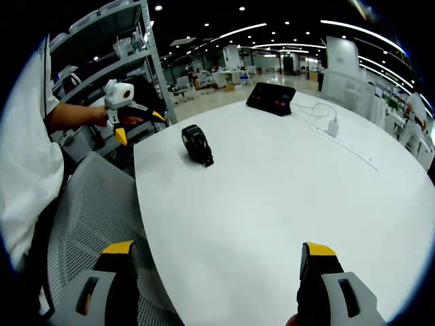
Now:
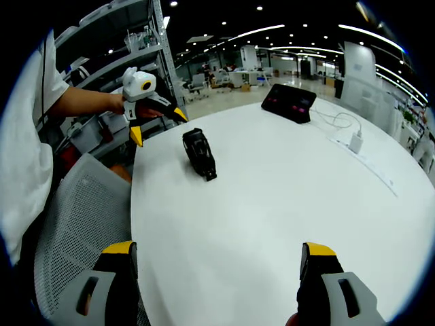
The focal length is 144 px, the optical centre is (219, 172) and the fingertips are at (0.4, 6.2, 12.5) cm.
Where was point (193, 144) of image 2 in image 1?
[192, 136]
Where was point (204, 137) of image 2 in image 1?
[201, 130]
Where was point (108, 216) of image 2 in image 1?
[117, 208]
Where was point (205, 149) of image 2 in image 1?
[203, 140]
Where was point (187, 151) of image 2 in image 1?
[186, 144]
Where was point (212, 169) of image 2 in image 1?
[209, 156]
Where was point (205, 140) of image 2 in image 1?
[202, 133]
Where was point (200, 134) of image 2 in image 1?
[198, 128]
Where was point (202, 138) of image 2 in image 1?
[200, 131]
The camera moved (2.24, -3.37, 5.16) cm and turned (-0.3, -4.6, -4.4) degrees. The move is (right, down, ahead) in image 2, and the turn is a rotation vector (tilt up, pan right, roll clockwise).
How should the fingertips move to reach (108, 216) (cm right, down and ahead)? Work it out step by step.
Same point in image 1: (117, 208)
Lens distortion: too large to triangulate
Depth ≈ 23.1 cm
Right of the camera ≈ -24.0 cm
Down from the camera ≈ 9.6 cm
From the fingertips = (right, down, depth) - fingertips = (-24.0, 9.6, 23.1) - (0.4, 6.2, 12.5) = (-24.4, 3.4, 10.6) cm
Between the fingers? no
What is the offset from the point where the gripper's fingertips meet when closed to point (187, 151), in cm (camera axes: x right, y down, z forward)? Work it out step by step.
Same point in image 1: (186, 144)
Lens distortion: small
Corrected for the turn = (186, 144) rotated by (0.3, 4.6, 4.4) degrees = (200, 142)
Parallax in x = 200 - 187 = 13 px
Pixels from centre = 200 - 219 = -19 px
Depth = (focal length * move right - pixels from centre * move ahead) / parallax = (144 * 2.24 - (-19) * 5.16) / 13 = (322.56 - (-98.04)) / 13 = 420.6 / 13 = 32.4 cm
Right of the camera = (x - centre x) * depth / focal length = (187 - 219) * 32.4 / 144 = -7.2 cm
Down from the camera = (y - centre y) * depth / focal length = (151 - 172) * 32.4 / 144 = -4.7 cm
From the fingertips = (right, down, depth) - fingertips = (-7.2, -4.7, 32.4) - (0.4, 6.2, 12.5) = (-7.6, -10.9, 19.9) cm
Between the fingers? no
